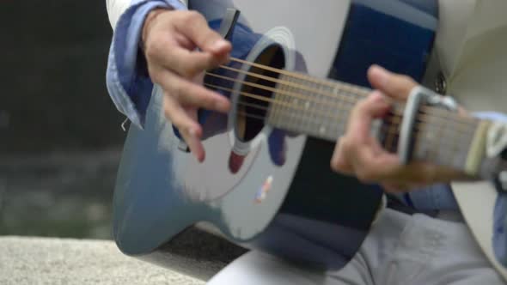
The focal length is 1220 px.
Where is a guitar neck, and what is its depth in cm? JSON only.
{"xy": [339, 103], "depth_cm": 107.4}
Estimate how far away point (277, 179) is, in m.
1.184
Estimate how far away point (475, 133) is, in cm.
95.9
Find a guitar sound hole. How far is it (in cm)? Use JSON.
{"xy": [258, 93], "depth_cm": 126.2}
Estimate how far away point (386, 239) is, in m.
1.288
